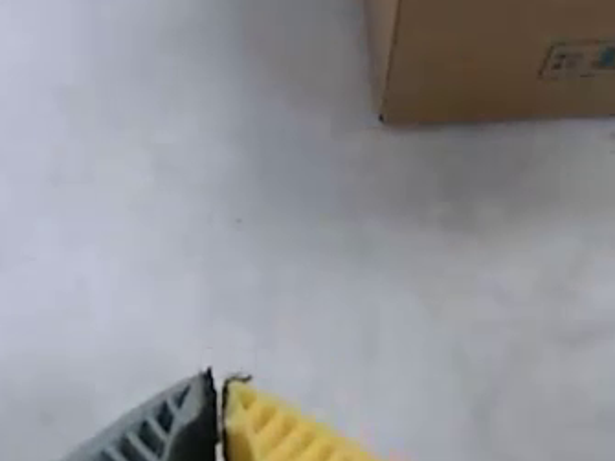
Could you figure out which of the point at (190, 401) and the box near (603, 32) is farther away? box near (603, 32)
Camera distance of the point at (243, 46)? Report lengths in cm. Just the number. 22
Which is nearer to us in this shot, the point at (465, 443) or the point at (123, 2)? point at (465, 443)
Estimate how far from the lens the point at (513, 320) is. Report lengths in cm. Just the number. 18
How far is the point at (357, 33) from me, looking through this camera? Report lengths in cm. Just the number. 22
